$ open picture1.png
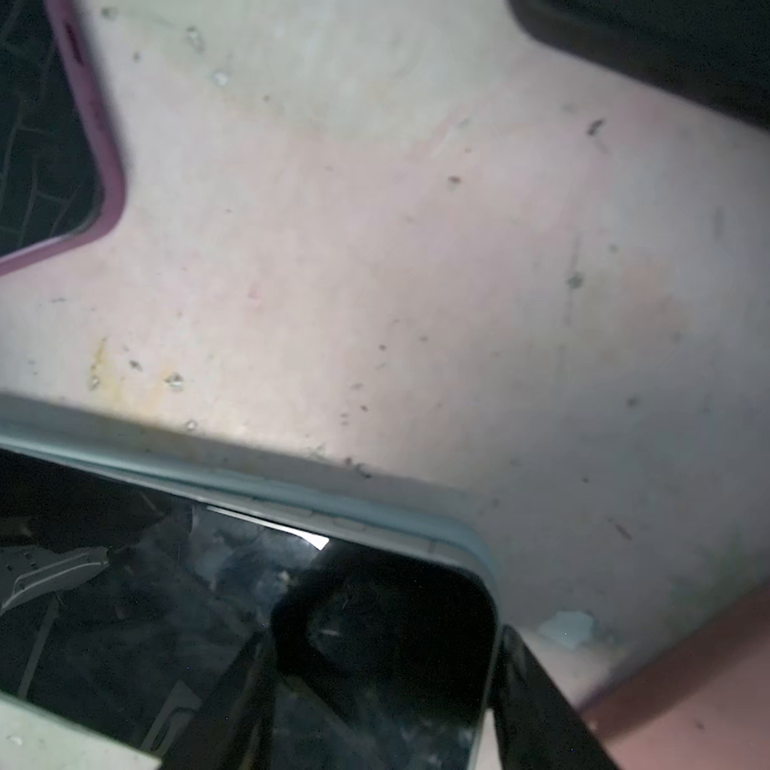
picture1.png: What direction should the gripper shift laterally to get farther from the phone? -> right
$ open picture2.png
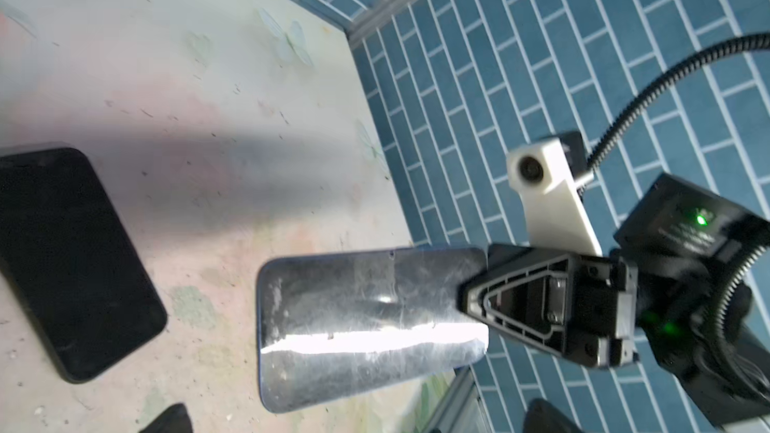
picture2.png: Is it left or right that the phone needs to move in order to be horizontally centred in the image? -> right
